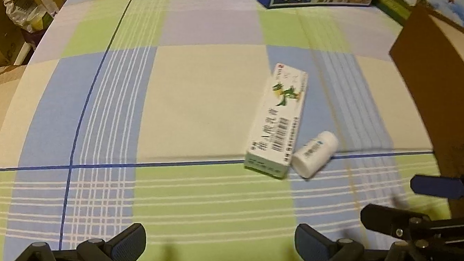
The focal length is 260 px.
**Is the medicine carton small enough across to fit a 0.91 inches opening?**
Nope.

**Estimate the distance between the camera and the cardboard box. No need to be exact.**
10 inches.

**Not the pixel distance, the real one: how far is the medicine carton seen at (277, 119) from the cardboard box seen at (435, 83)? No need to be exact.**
10 inches.

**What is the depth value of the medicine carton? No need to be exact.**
9 inches.

